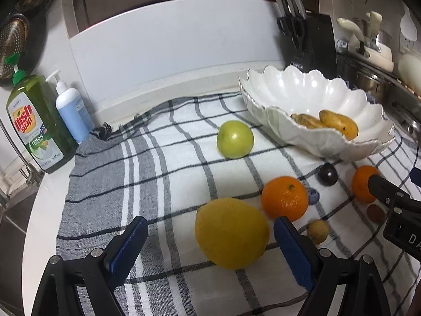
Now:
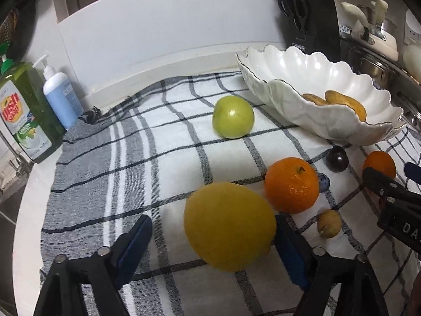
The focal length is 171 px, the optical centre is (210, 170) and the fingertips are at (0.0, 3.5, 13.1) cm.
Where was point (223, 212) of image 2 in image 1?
[227, 221]
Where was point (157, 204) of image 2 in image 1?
[170, 216]
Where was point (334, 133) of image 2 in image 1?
[325, 151]
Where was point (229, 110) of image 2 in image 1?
[232, 134]
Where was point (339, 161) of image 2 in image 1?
[329, 177]
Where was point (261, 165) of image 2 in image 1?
[259, 182]
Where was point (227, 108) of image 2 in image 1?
[230, 132]
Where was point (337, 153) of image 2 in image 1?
[327, 169]
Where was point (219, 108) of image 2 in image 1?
[222, 132]
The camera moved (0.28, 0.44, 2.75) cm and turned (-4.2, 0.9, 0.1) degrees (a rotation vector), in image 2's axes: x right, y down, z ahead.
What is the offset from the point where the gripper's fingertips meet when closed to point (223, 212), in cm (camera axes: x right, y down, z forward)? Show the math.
Same point in image 1: (227, 221)
Lens distortion: small
Without the rotation = (227, 221) rotated by (4.2, -0.9, -0.1) degrees = (224, 208)
Shift in y = 208 - 212 = -4 px, too small to triangulate
Depth ≈ 8.9 cm
Right of the camera = (x - centre x) · depth / focal length = (223 - 210) · 8.9 / 171 = 0.7 cm
Down from the camera = (y - centre y) · depth / focal length = (212 - 170) · 8.9 / 171 = 2.2 cm
Offset = (right, down, depth) - fingertips = (0.7, 2.2, 8.9) - (0.0, 3.5, 13.1) = (0.7, -1.3, -4.2) cm
Would the fingertips close on that exact spot? no
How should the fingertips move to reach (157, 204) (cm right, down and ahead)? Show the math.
Same point in image 1: (170, 216)
Lens distortion: small
Without the rotation = (170, 216) rotated by (4.2, -0.9, -0.1) degrees = (168, 203)
Shift in x = 168 - 157 = 11 px
Pixels from centre = 168 - 210 = -42 px
Depth = (focal length · move right - pixels from centre · move ahead) / shift = (171 · 0.28 - (-42) · 2.75) / 11 = (47.88 - (-115.5)) / 11 = 163.38 / 11 = 14.9 cm
Right of the camera ≈ -4.8 cm
Down from the camera ≈ 3.1 cm
Offset = (right, down, depth) - fingertips = (-4.8, 3.1, 14.9) - (0.0, 3.5, 13.1) = (-4.8, -0.4, 1.8) cm
Would the fingertips close on that exact spot? no
